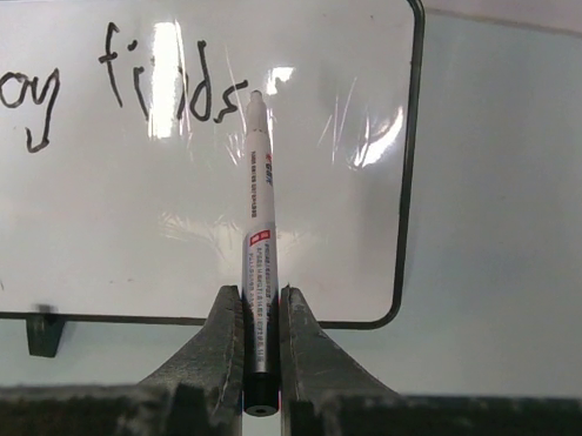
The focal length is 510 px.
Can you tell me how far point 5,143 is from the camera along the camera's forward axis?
308mm

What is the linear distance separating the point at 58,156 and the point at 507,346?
32.0cm

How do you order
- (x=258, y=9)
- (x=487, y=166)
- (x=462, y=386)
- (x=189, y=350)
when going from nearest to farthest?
1. (x=189, y=350)
2. (x=258, y=9)
3. (x=462, y=386)
4. (x=487, y=166)

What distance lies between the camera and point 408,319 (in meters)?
0.358

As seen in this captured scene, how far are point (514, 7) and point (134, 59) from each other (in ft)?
1.405

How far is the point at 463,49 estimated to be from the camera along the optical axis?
514 millimetres

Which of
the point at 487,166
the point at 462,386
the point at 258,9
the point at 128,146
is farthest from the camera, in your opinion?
the point at 487,166

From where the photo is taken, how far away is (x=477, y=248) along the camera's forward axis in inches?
15.29

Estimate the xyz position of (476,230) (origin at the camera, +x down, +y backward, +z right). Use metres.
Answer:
(0.010, -0.397, 0.143)

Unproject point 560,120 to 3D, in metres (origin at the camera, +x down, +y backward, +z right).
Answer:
(-0.085, -0.459, 0.237)

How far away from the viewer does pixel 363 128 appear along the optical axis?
308 millimetres

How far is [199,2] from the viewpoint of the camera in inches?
11.29

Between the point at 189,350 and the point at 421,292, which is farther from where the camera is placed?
the point at 421,292

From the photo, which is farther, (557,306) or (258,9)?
(557,306)

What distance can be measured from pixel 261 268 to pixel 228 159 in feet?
0.613

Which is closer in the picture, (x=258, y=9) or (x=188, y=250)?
(x=258, y=9)

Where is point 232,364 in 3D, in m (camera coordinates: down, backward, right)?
(0.025, -0.086, -0.010)

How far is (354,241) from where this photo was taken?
1.086 ft

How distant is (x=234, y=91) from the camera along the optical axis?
30.1 centimetres

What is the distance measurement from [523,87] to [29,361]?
0.478 metres

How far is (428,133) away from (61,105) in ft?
0.987

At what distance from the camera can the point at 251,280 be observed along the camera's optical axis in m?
0.132

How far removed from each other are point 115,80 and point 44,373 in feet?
0.675
